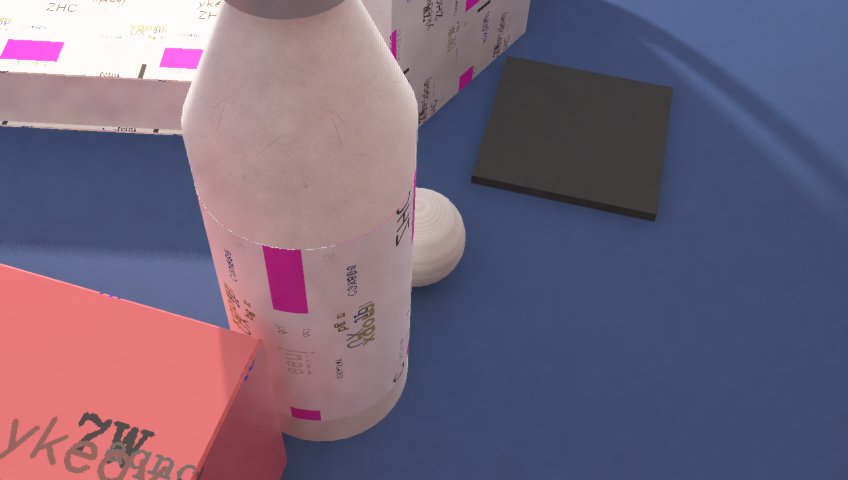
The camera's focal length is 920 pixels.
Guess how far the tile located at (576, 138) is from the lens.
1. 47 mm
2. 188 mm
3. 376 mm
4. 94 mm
3
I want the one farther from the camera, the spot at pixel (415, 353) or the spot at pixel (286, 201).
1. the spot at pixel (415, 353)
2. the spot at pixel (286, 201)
1
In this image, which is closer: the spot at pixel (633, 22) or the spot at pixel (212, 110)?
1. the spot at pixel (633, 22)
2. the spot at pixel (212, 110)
2
